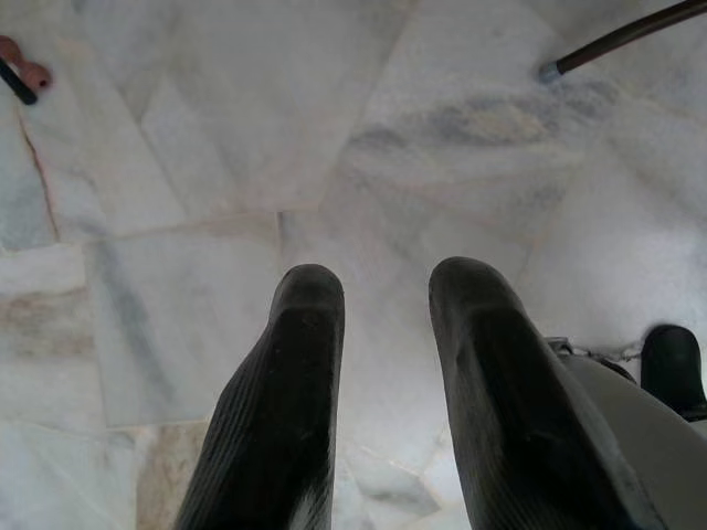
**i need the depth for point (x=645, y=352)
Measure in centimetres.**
60.3 cm or so.

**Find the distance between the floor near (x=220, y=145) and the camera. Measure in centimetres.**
Around 69.8 cm.

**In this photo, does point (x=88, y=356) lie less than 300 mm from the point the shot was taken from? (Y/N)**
N.

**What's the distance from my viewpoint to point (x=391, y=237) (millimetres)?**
657 mm, roughly.

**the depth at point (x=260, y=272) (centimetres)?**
Somewhere near 68.8 cm.

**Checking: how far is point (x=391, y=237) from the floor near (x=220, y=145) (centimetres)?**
About 30.3 cm, straight-line.

